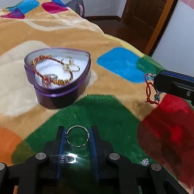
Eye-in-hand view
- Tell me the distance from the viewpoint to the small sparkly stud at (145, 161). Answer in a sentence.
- The camera sees the small sparkly stud at (145, 161) at a depth of 14 cm.
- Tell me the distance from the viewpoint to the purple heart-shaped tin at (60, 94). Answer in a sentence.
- The camera sees the purple heart-shaped tin at (60, 94) at a depth of 15 cm.
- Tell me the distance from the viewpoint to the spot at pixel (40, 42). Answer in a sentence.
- The camera sees the spot at pixel (40, 42) at a depth of 25 cm.
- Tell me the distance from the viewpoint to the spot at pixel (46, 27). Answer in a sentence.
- The camera sees the spot at pixel (46, 27) at a depth of 28 cm.
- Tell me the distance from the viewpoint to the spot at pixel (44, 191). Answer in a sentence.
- The camera sees the spot at pixel (44, 191) at a depth of 10 cm.
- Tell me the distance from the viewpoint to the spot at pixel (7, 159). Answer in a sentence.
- The camera sees the spot at pixel (7, 159) at a depth of 11 cm.
